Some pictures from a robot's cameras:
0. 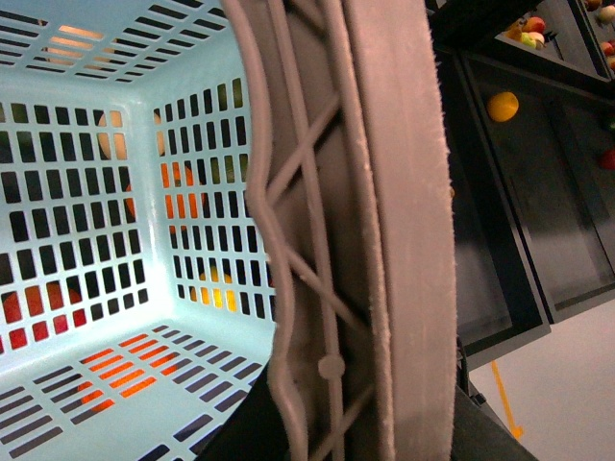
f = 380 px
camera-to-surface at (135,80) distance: 11.3 inches
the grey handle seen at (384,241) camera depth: 2.6 inches
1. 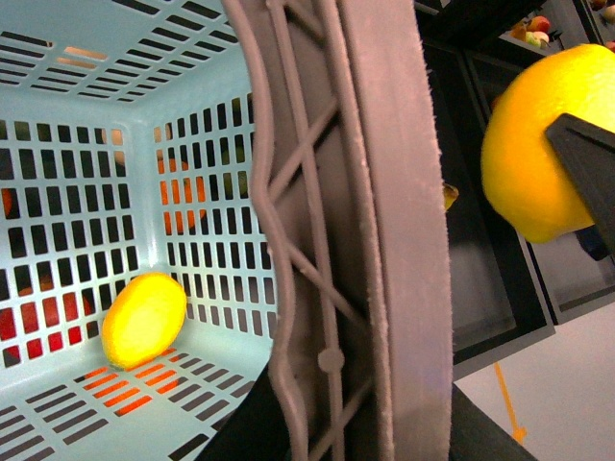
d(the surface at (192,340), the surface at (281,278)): 10.9 inches
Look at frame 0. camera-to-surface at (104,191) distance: 11.4 inches
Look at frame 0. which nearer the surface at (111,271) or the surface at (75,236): The surface at (75,236)
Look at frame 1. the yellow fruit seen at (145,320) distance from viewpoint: 11.5 inches
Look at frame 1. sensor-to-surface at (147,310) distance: 11.6 inches
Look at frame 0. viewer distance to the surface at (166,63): 10.6 inches
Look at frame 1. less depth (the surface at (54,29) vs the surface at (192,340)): The surface at (54,29)
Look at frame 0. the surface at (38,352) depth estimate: 11.0 inches
